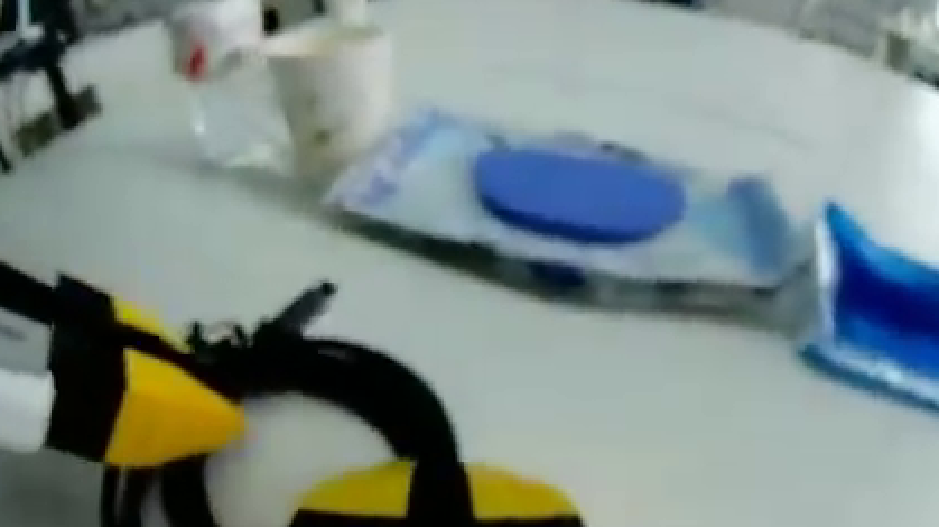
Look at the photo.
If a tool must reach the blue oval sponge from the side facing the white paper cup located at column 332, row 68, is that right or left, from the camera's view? Left
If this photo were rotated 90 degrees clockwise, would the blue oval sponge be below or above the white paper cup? Below
